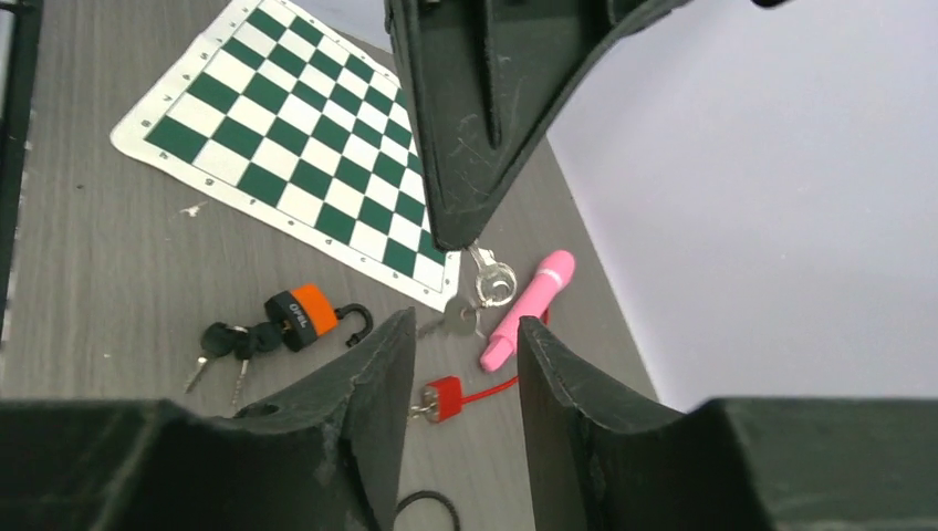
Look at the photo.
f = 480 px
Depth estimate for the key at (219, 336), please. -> 0.338 metres
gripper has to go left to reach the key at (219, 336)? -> yep
